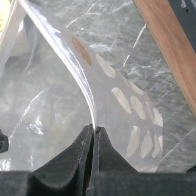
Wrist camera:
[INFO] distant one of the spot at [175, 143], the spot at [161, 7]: The spot at [161, 7]
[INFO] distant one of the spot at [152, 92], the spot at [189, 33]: The spot at [152, 92]
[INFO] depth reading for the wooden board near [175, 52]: 43 centimeters
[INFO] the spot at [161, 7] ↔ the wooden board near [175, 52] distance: 10 centimeters
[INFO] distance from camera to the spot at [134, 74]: 43 centimeters
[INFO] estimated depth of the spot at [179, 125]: 40 centimeters
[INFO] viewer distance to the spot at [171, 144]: 39 centimeters
